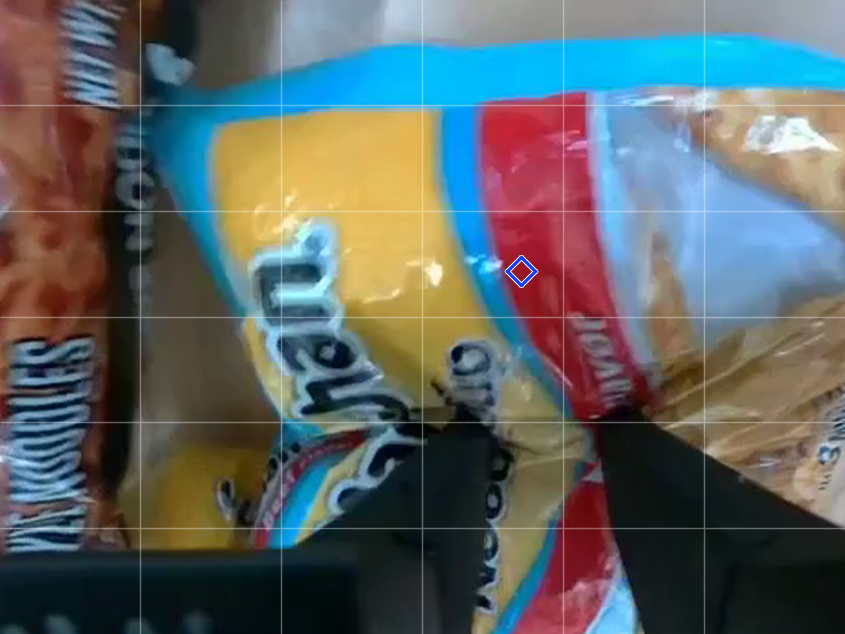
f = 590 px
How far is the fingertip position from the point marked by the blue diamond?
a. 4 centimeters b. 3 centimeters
a

